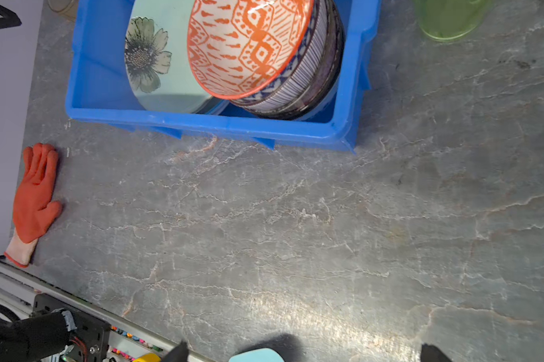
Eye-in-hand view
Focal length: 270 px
Which direction in the camera image, right or left, would you advise sending the gripper so it ends up nearer the green cup?
Right.

Seen through the back of a slide of this image, which side holds the green cup, left or right?
Left.

